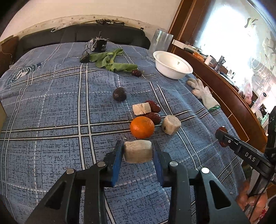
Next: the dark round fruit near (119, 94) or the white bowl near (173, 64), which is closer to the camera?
the dark round fruit
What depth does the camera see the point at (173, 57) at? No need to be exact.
approx. 36 centimetres
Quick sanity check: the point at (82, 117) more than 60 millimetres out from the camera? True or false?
true
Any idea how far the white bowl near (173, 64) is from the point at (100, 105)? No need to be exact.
approx. 34 centimetres
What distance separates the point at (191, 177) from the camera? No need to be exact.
approx. 6 centimetres
